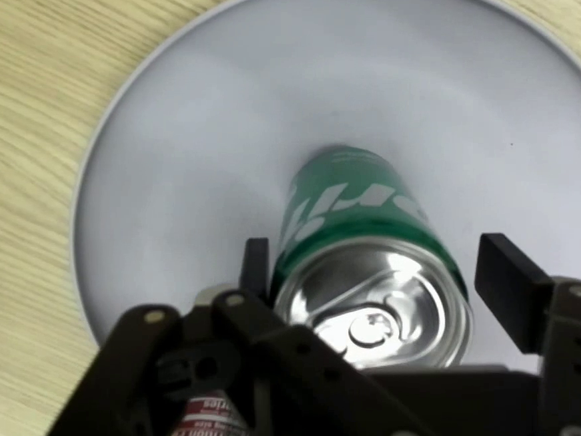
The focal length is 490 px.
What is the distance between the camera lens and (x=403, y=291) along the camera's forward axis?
0.139 m

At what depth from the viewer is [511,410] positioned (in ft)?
0.275

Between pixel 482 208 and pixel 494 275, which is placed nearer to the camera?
pixel 494 275

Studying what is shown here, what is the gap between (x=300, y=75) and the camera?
21.1cm

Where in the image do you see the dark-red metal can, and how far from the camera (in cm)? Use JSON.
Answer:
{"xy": [207, 430], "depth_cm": 16.9}

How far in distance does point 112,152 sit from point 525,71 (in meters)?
0.182

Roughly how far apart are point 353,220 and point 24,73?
0.563 feet

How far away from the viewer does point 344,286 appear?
13.9 cm

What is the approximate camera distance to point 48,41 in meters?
0.213

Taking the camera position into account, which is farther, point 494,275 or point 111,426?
point 494,275

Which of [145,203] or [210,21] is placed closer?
[210,21]

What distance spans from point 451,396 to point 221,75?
0.541ft

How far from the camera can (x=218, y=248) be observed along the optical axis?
24.1 centimetres

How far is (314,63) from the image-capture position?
0.209 meters

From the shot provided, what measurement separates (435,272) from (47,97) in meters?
0.188

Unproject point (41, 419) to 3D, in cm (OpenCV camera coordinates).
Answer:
(-14.7, 11.8, 28.8)

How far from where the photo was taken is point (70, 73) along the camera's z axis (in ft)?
0.715

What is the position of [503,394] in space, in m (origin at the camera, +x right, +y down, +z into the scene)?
(0.038, 0.031, 0.087)
